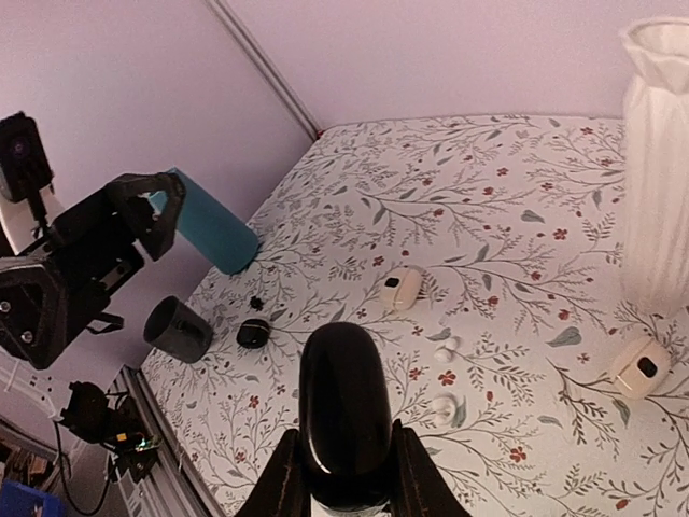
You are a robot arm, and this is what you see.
i need the depth for the point at (x=269, y=54)
Use a full sentence.
The estimated depth of the point at (x=269, y=54) from the camera is 75.5 cm.

How far does the point at (x=124, y=101) lie from the point of view of this shot? Use a full sentence.
In camera coordinates, the point at (x=124, y=101) has a depth of 60.0 cm.

Give an estimate of the distance between the point at (x=157, y=147) and the point at (x=546, y=192). Use a full sentence.
In the real scene, the point at (x=157, y=147) and the point at (x=546, y=192) are separated by 70.6 cm, point to point.

Report the depth difference of the point at (x=546, y=192) with respect to the point at (x=596, y=475). Use a full sentence.
Measured from the camera, the point at (x=546, y=192) sits behind the point at (x=596, y=475) by 19.9 cm.

the depth at the point at (x=194, y=408)? Use a full sentence.
The camera depth at the point at (x=194, y=408) is 49.4 cm.

Find the real distance, not the image one, between the point at (x=596, y=475) and the point at (x=124, y=101). Use a full sentence.
The distance of the point at (x=596, y=475) from the point at (x=124, y=101) is about 89.3 cm.

